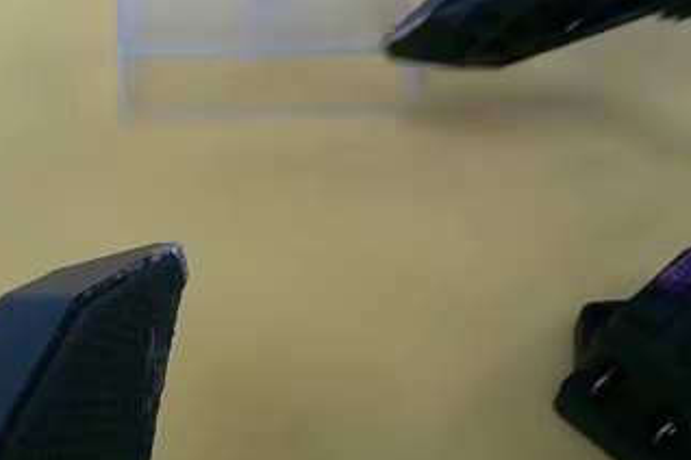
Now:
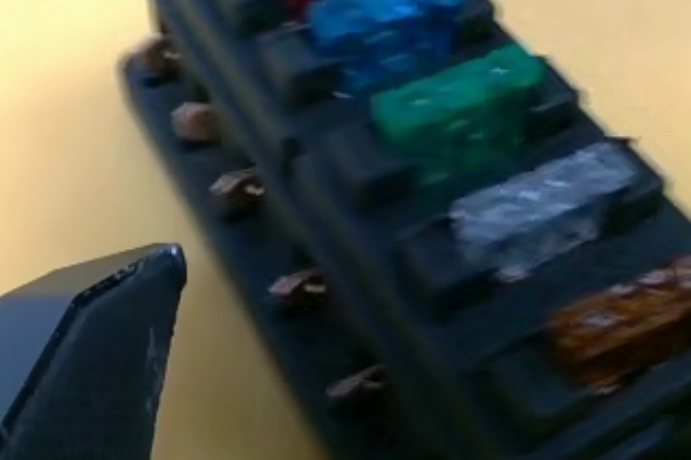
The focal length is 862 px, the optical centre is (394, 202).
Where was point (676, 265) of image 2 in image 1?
out of view
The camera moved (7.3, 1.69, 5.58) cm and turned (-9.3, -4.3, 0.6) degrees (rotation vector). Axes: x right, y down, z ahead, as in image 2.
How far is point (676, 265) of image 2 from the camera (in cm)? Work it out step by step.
In image 1: out of view, so can't triangulate
Depth ~ 9.7 cm
